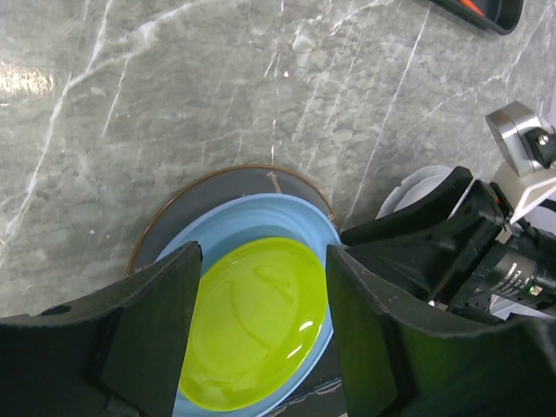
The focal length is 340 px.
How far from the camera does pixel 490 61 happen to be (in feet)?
1.598

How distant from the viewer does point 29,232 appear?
22.5 cm

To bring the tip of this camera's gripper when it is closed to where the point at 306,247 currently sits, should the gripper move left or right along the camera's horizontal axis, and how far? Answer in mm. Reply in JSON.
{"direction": "right", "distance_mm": 31}

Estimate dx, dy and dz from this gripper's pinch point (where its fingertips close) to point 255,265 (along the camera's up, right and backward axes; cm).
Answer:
(-2.6, -1.1, -12.4)

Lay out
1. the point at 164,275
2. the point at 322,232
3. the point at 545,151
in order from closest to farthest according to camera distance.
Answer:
the point at 164,275 → the point at 545,151 → the point at 322,232

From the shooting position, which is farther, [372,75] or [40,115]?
[372,75]

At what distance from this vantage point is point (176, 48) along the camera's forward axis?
0.255 metres

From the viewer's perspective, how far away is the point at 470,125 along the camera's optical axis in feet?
1.594

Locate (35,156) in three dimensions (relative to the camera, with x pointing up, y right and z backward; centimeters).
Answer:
(3.5, -15.7, -21.9)

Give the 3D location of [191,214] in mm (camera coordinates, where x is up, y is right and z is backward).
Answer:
(-3, -64, -255)

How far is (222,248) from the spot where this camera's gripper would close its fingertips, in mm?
111

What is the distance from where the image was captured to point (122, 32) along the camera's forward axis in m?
0.234

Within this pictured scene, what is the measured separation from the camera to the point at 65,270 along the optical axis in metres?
0.240

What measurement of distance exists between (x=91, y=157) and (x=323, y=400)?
14.43 inches

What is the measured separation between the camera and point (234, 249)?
0.252 metres

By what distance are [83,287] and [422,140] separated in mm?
404

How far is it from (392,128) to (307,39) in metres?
0.149

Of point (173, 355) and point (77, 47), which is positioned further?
point (77, 47)

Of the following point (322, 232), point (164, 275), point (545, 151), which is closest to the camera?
point (164, 275)

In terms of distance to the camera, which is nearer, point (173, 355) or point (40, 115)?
point (173, 355)

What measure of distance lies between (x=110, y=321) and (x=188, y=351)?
0.202 meters

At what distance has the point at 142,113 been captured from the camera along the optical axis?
0.250 meters

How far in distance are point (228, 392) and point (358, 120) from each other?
0.293 metres

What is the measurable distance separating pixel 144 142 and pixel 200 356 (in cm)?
17.0

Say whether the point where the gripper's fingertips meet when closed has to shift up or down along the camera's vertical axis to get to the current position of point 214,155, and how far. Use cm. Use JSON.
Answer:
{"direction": "up", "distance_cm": 6.4}

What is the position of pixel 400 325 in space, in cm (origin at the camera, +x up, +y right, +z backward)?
(-2.2, 2.3, -6.4)

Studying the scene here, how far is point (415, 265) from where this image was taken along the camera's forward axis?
0.851 feet
